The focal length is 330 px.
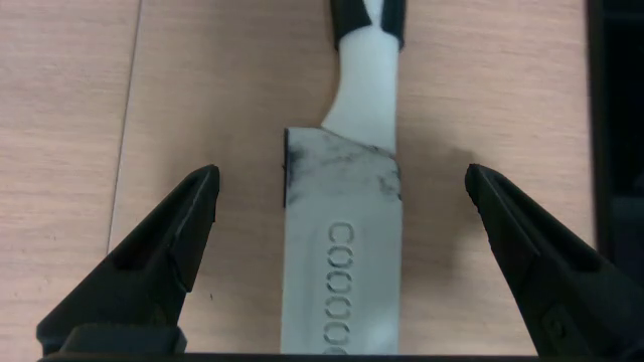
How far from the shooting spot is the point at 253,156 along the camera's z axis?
0.14 meters

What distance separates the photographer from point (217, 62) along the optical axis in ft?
0.47

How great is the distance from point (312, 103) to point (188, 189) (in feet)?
0.21

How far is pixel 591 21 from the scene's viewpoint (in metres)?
0.15

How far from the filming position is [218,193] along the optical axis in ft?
0.42

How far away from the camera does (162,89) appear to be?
0.14 metres

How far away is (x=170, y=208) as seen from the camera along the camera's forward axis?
9.5cm

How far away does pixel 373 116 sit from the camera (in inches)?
4.99

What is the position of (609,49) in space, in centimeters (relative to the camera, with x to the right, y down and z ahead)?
(13.4, -6.1, 15.1)

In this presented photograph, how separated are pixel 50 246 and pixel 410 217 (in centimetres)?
14.1

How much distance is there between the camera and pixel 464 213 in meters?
0.13

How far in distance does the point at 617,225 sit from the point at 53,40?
0.25 m

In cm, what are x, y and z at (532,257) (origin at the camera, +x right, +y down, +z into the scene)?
(5.4, 2.0, 8.3)

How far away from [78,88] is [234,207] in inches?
3.39

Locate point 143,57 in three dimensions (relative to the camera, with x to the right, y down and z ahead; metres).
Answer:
(-0.078, -0.054, 0.144)

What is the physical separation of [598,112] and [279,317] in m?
0.16

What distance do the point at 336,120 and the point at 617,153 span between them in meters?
0.12

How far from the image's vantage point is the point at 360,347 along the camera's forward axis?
11.3 cm

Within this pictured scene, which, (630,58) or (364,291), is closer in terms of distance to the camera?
(364,291)
